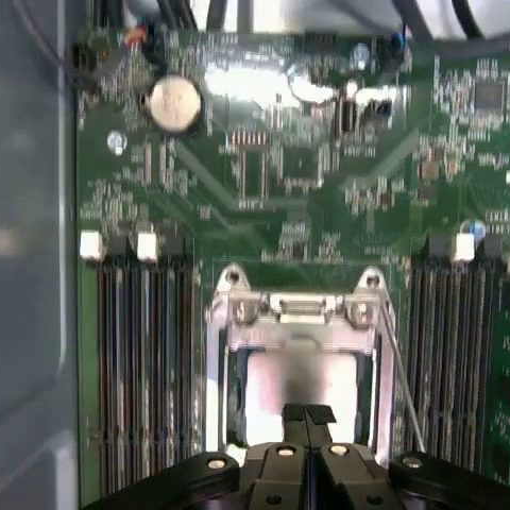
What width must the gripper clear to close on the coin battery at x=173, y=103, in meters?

About 0.023 meters, judging by the image.

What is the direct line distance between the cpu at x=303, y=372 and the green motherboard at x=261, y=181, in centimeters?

I get 7.8 centimeters.

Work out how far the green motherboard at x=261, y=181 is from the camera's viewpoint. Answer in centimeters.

That's 16.9 centimeters.

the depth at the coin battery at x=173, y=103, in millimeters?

161 millimeters.

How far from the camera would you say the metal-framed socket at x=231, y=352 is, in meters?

Depth: 0.170 meters.

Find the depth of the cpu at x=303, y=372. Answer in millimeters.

The camera is 166 millimeters from the cpu at x=303, y=372.

